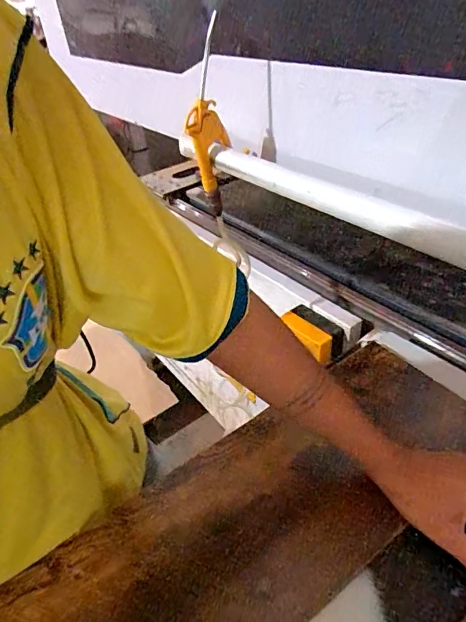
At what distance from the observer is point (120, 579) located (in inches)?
17.46

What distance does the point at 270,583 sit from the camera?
435mm

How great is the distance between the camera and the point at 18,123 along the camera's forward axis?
21.7 centimetres

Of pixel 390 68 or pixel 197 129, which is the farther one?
pixel 197 129

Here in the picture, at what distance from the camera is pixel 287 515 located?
479mm

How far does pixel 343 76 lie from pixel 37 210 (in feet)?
1.289

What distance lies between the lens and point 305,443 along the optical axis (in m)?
0.523

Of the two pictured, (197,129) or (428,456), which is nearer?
(428,456)

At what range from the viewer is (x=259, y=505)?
0.491 m

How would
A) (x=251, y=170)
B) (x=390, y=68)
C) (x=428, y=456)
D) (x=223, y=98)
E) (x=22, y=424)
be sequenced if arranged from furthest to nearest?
(x=223, y=98), (x=251, y=170), (x=428, y=456), (x=390, y=68), (x=22, y=424)

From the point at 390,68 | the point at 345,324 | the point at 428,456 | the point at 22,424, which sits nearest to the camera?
the point at 22,424

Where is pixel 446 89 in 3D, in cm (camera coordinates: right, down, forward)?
(20.5, -21.3, 40.7)

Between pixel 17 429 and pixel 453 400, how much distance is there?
1.730 ft

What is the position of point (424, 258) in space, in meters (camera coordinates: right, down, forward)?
(0.363, -0.099, 0.806)

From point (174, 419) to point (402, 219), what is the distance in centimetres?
128.9

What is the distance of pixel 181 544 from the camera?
0.470m

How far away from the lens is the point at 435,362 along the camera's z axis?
633 mm

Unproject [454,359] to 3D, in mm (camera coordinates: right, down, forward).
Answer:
(351, 77, 676)

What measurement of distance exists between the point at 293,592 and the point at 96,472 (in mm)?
256

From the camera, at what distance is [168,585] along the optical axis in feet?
1.447

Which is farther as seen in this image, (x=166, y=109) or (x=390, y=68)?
(x=166, y=109)

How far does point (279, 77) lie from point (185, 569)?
58.8 centimetres

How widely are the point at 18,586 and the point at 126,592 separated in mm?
111
